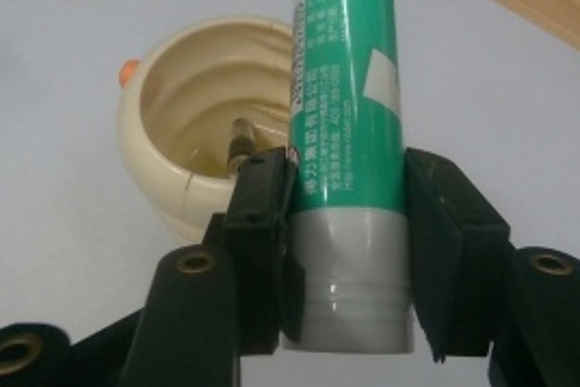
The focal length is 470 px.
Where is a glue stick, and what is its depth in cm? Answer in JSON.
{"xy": [347, 219], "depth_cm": 9.0}
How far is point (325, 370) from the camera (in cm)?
23.5
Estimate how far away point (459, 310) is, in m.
0.07
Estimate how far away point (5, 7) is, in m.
0.34
